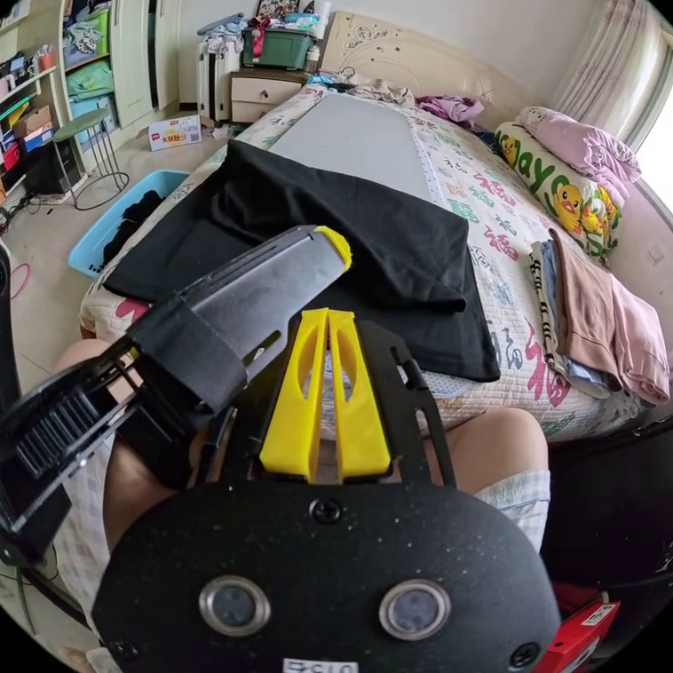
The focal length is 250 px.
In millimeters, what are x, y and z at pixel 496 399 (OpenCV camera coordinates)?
(382, 153, 523)

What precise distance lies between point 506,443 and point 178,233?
2.564ft

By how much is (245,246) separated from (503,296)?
2.298ft

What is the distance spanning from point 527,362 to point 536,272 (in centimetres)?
42.1

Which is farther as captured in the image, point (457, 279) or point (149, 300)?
point (457, 279)

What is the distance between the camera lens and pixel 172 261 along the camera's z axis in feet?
1.384

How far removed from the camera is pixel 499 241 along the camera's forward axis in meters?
0.780

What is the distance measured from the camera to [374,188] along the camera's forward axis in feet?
2.155

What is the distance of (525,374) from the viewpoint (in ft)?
1.753

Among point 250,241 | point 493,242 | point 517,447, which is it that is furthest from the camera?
point 493,242

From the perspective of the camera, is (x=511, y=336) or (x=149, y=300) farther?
(x=511, y=336)

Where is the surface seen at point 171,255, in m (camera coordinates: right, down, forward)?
(-0.332, -0.160, 0.428)

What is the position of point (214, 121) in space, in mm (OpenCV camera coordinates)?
(-1377, -2387, 1988)

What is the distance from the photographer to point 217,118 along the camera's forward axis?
1.974 meters

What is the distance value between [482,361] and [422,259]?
10.72 inches

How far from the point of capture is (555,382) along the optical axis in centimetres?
55.9

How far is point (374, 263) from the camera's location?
1.490 ft

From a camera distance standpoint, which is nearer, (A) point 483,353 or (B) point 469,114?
(A) point 483,353

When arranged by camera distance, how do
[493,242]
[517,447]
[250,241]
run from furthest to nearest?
1. [493,242]
2. [250,241]
3. [517,447]

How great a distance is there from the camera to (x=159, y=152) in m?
1.771

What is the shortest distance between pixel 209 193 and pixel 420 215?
57.6cm

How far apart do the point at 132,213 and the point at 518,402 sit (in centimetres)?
178.8

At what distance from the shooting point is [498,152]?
5.527 ft
